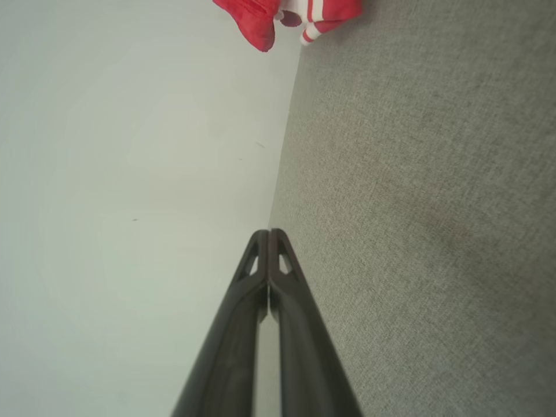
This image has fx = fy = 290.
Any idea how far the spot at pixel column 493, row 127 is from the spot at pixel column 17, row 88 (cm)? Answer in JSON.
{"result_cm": 58.9}
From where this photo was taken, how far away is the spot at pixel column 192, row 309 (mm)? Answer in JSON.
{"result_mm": 727}
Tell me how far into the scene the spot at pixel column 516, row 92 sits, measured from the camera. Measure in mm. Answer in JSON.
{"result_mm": 107}
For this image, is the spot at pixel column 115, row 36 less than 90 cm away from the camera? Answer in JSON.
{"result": true}
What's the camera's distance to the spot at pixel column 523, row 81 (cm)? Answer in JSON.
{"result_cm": 10.5}
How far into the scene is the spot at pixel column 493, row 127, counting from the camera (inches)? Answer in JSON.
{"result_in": 4.5}
